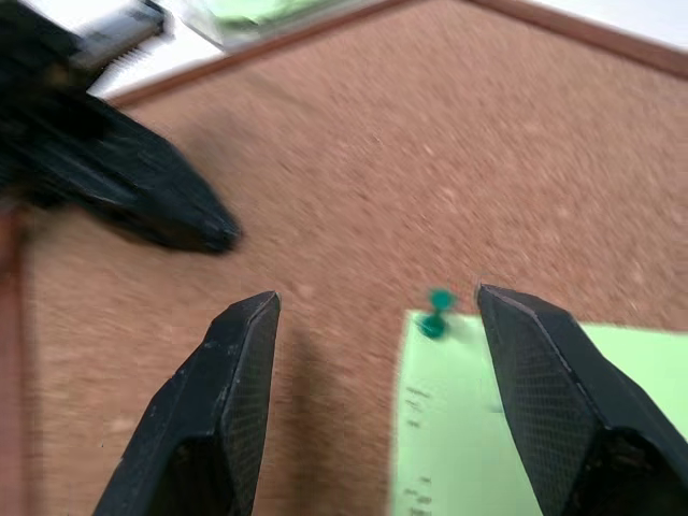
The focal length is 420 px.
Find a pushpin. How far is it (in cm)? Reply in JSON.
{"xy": [435, 314], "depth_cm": 11.0}
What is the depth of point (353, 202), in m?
0.147
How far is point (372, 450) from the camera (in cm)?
9.4
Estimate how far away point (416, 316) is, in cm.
11.4
